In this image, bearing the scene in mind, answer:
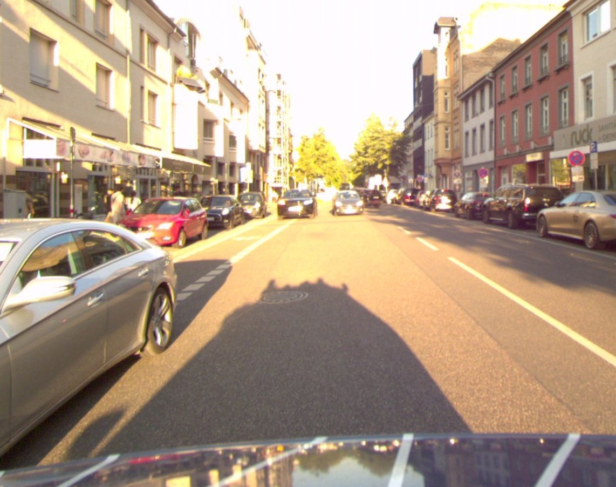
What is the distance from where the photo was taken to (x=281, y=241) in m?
16.5

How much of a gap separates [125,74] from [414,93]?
5314 centimetres

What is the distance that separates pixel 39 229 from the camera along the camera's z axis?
58.2 feet

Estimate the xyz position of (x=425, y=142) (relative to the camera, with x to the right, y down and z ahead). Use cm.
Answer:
(1547, -1298, 6103)

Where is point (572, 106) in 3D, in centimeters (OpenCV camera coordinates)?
(1224, -621, 2026)

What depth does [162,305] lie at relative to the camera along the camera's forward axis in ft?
17.5

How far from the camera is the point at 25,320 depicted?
3.21 metres

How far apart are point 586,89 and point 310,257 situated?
624 inches

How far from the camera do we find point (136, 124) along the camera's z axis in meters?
23.9

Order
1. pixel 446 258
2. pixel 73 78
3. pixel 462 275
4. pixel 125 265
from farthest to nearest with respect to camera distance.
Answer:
1. pixel 73 78
2. pixel 446 258
3. pixel 462 275
4. pixel 125 265

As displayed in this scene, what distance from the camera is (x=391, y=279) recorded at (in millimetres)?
8582

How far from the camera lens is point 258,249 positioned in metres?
14.6

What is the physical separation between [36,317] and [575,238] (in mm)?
12079

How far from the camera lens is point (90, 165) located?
791 inches

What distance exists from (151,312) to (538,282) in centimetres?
593

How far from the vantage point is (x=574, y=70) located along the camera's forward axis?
1975 centimetres

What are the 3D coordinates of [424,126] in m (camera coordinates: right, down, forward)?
(15.30, -14.94, 60.69)

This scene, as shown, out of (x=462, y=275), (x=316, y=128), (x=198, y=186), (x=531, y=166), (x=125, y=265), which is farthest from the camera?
(x=316, y=128)

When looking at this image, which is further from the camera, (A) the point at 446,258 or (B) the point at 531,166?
(B) the point at 531,166

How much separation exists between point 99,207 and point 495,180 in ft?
77.9

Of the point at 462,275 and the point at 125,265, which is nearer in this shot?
the point at 125,265

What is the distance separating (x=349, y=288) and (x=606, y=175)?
1490 centimetres

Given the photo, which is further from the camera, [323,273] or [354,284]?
[323,273]
